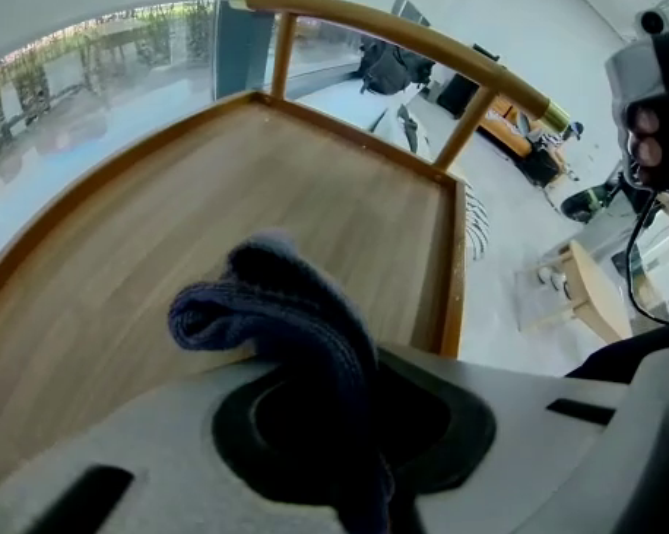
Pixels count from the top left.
- Determine whether the spot at pixel (297, 181) or the spot at pixel (506, 181) is closer to the camera.
A. the spot at pixel (506, 181)
B. the spot at pixel (297, 181)
- B
- Tell me the distance from the camera to the spot at pixel (313, 229).
A. 16 centimetres
B. 33 centimetres
- A
- For this image, is the camera closer to the spot at pixel (325, 48) or not, when compared with the spot at pixel (374, 366)?
A. Yes
B. No
- B
